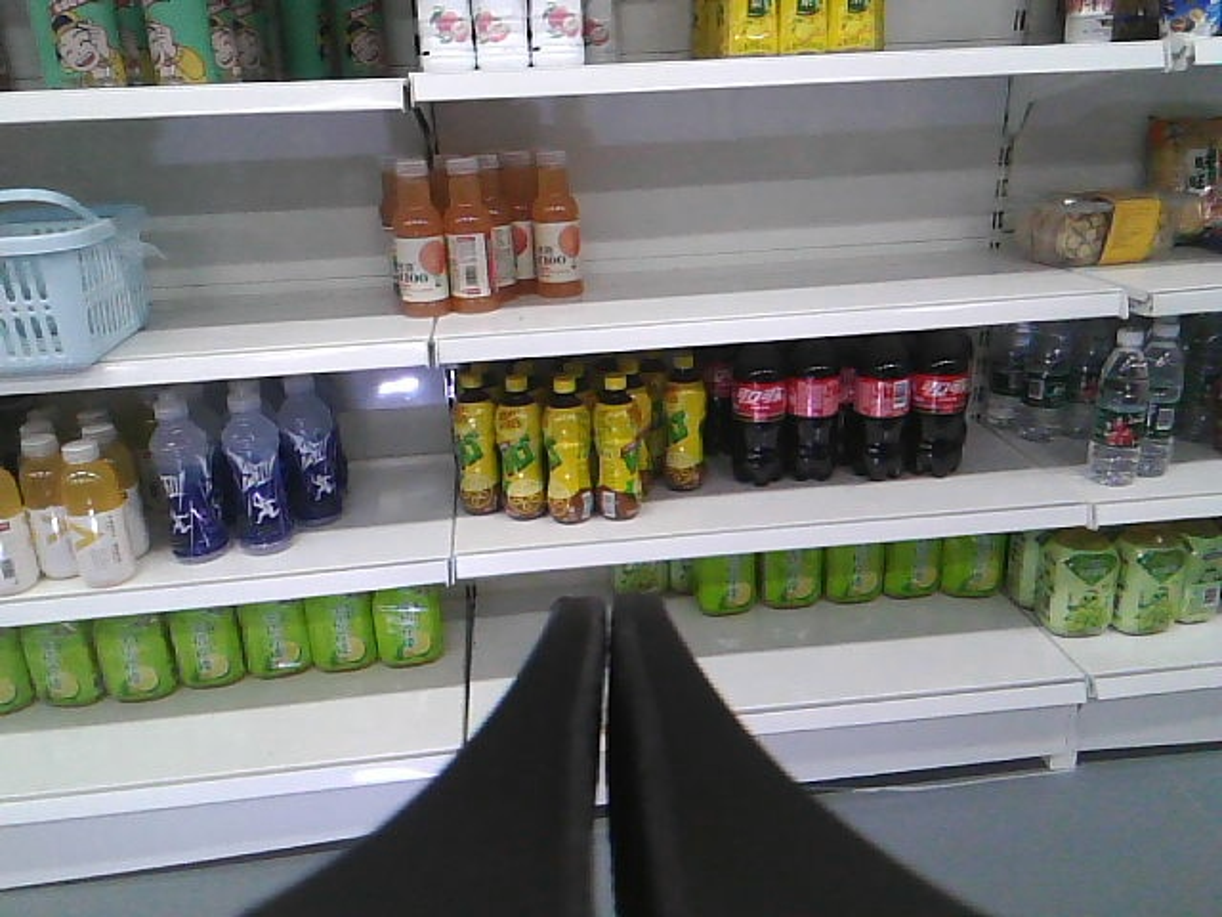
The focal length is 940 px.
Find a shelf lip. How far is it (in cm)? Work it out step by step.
Pixel: (1138, 56)
Endpoints: (411, 88), (1163, 53)
Apparent span = √((1163 − 411)² + (88 − 53)²) = 753 px
Physical span ≈ 87.2 cm
Distance = focal length × physical span ÷ apparent span = 940 × 87.2 ÷ 753 = 108.9 cm
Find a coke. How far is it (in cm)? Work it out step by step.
Pixel: (757, 363)
Endpoints: (733, 413), (782, 415)
Apparent span = √((782 − 733)² + (415 − 413)²) = 49 px
Physical span ≈ 7.2 cm
Distance = focal length × physical span ÷ apparent span = 940 × 7.2 ÷ 49 = 138.1 cm
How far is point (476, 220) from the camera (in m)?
1.224
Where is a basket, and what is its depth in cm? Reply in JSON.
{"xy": [73, 291], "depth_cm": 104.1}
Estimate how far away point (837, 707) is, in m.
1.332
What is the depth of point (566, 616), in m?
0.107
